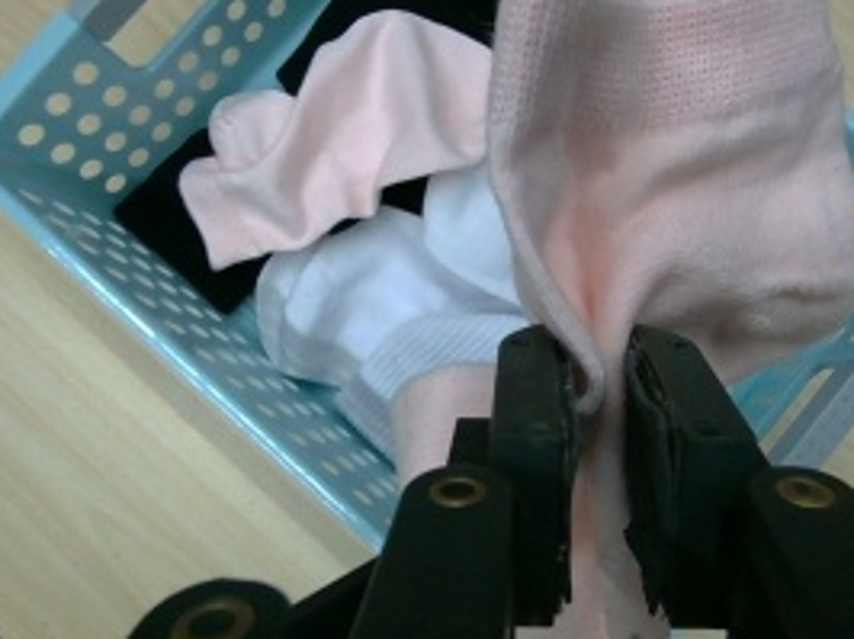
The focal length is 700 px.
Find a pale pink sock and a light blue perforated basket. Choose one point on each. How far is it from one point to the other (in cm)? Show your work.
Pale pink sock: at (380, 123), depth ~ 28.9 cm
Light blue perforated basket: at (81, 120), depth ~ 26.9 cm
Offset across the image ~ 11.2 cm
Depth offset = 28.9 - 26.9 = 2.0 cm
Total distance = sqrt(offset across the image**2 + depth offset**2) = sqrt(11.2**2 + 2.0**2) = 11.4 cm
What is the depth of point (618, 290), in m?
0.104
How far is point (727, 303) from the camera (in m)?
0.113
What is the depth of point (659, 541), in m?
0.080
